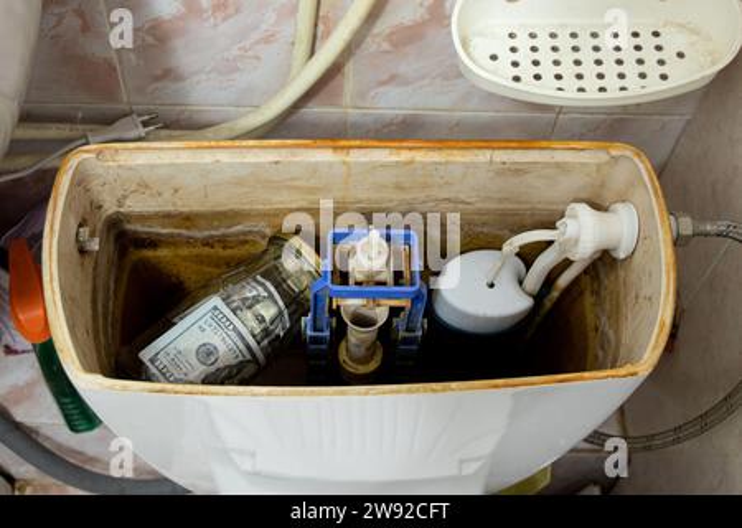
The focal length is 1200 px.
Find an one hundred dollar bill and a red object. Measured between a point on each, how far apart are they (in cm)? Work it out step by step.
One hundred dollar bill: at (205, 348), depth ≈ 80.1 cm
Red object: at (27, 294), depth ≈ 80.7 cm
Offset across the image ≈ 12.6 cm
Depth offset = 80.7 − 80.1 = 0.6 cm
Straight-line distance = √(offset across the image² + depth offset²) = √(12.6² + 0.6²) = 12.6 cm
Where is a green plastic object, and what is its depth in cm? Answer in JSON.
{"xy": [65, 390], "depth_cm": 91.5}
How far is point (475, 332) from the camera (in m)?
0.83
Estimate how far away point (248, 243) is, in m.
0.87
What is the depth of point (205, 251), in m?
0.88
